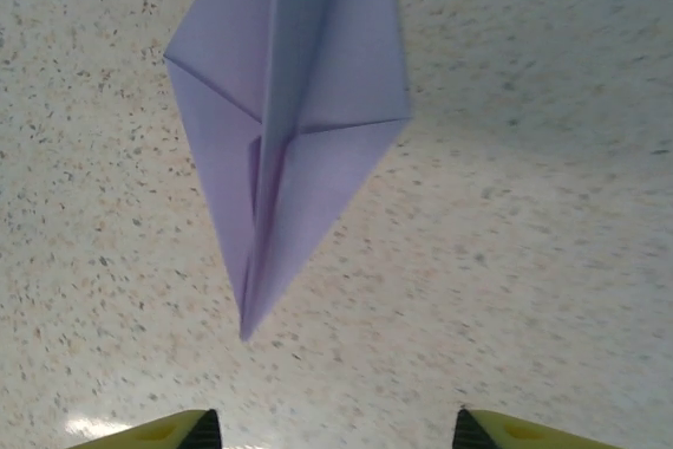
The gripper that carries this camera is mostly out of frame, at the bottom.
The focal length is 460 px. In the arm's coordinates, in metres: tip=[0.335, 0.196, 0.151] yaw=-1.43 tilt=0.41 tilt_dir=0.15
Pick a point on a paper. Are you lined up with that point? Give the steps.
Paper: pixel (287, 72)
Going straight down, the gripper lands at: (336, 317)
Offset right in the image ≈ -0.021 m
Offset up in the image ≈ 0.120 m
Image right, in the arm's axes = (cos(yaw), sin(yaw)) = (cos(-1.43), sin(-1.43)) = (0.140, -0.990)
Image up, in the arm's axes = (-sin(yaw), cos(yaw)) = (0.990, 0.140)
Move = offset right * image right + offset up * image up = -0.021 * (0.140, -0.990) + 0.120 * (0.990, 0.140) = (0.116, 0.038) m
Target = tip + move = (0.335, 0.196) + (0.116, 0.038) = (0.451, 0.234) m
Length of the move = sqrt(0.116^2 + 0.038^2) = 0.122 m
Lined up (within 0.02 m)? 0.122 >= 0.02, so no
